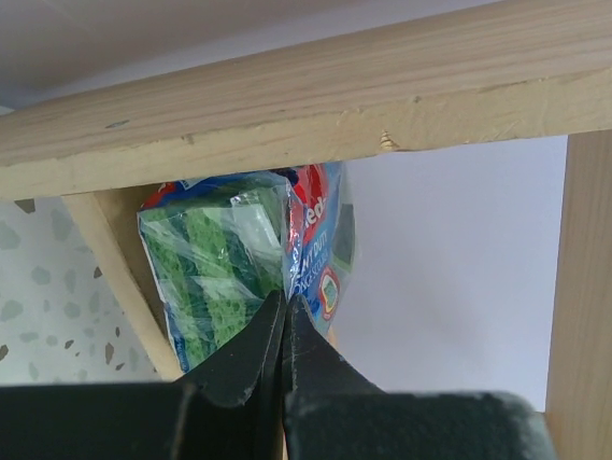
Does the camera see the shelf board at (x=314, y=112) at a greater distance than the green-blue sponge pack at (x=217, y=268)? No.
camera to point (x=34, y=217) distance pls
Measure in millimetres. 355 mm.
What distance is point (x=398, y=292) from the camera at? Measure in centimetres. 51.4 cm.
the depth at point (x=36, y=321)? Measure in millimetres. 349 mm.
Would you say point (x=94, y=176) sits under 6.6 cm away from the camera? No.
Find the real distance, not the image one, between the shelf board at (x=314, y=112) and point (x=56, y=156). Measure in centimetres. 9.1 cm.
